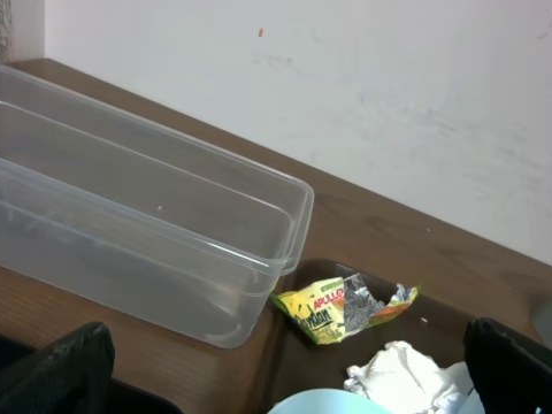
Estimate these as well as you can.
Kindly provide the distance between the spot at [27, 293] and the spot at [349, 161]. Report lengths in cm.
47.2
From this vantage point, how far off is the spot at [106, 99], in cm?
60.2
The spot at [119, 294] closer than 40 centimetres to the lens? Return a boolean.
true
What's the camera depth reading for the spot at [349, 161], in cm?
60.8
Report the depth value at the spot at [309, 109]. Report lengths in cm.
58.9
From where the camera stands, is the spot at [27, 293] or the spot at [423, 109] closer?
spot at [27, 293]
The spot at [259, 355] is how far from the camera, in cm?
28.0
